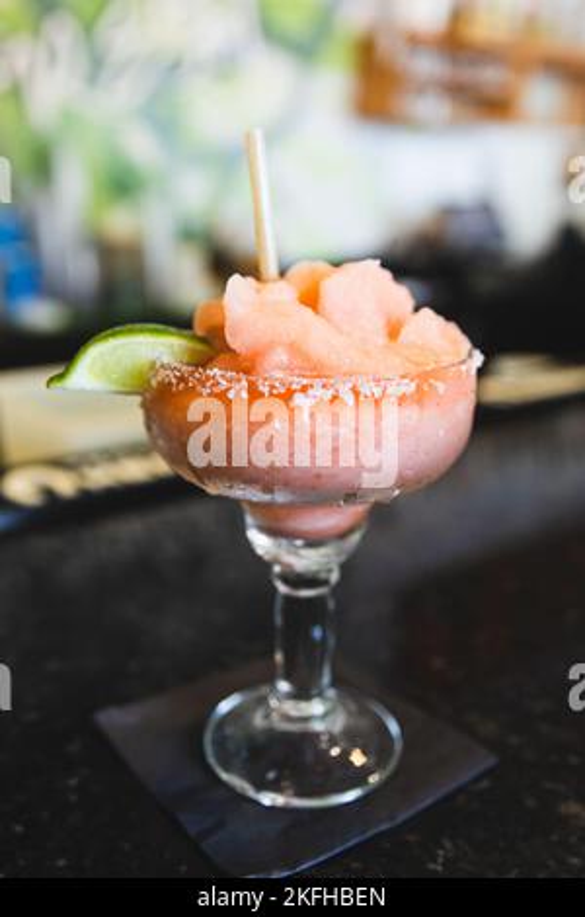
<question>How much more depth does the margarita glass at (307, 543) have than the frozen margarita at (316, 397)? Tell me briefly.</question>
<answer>The margarita glass at (307, 543) is farther by 0.071 meters.</answer>
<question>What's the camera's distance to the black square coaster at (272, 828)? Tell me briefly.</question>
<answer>About 0.469 meters from the camera.</answer>
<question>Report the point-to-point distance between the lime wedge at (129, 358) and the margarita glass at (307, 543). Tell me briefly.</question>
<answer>Best guess: 0.099 meters.</answer>
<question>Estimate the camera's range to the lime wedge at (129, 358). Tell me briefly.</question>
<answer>Roughly 0.476 meters.</answer>
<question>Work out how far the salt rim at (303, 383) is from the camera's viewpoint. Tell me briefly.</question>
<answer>Around 0.441 meters.</answer>
